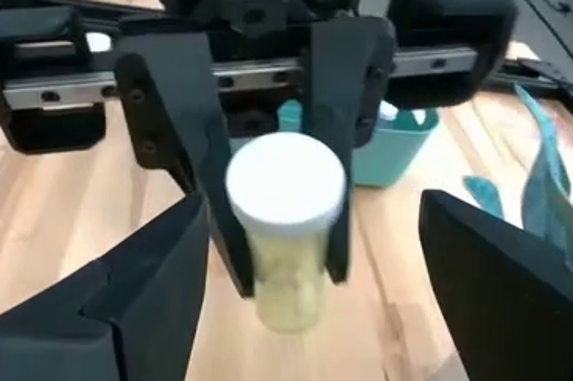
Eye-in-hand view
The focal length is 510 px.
Compute the distance along the gripper's forward axis from the finger tips to the white-capped bottle near [285, 179].
Answer: 5 mm
wrist camera vertical offset from the gripper axis to the white-capped bottle near [285, 179]
Answer: up by 7 mm
